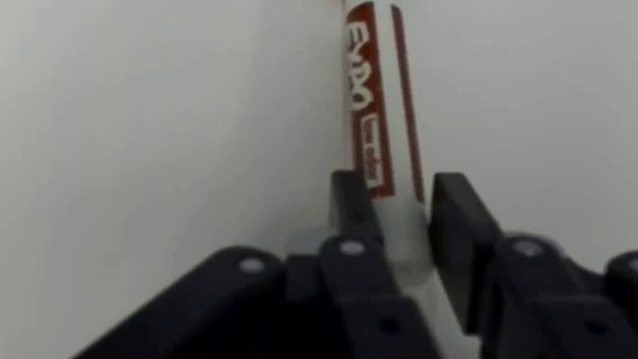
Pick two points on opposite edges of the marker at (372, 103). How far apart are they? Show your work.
True size ≈ 1.7 cm
Endpoints: (349, 106), (411, 99)
Size in pixels = √((411 - 349)² + (106 - 99)²) = 62 px
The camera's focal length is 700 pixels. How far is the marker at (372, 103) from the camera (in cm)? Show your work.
Depth = focal length × true size / size in pixels = 700 × 1.7 / 62 = 19.2 cm
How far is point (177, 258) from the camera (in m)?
0.169
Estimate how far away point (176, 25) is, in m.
0.198
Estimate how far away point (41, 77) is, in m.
0.176
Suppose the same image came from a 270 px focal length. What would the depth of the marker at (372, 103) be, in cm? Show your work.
Depth = focal length × true size / size in pixels = 270 × 1.7 / 62 = 7.4 cm
